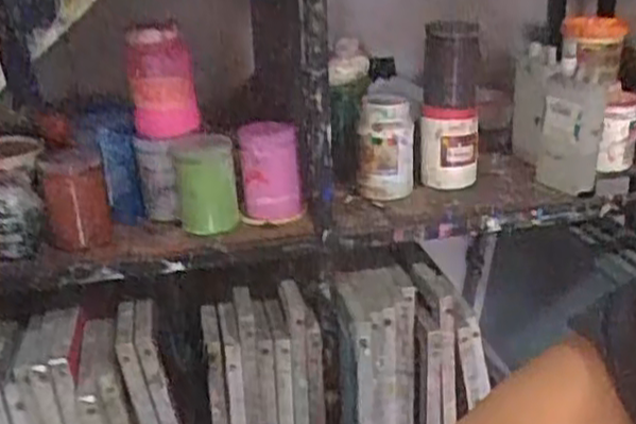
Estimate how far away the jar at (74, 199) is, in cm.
116.2
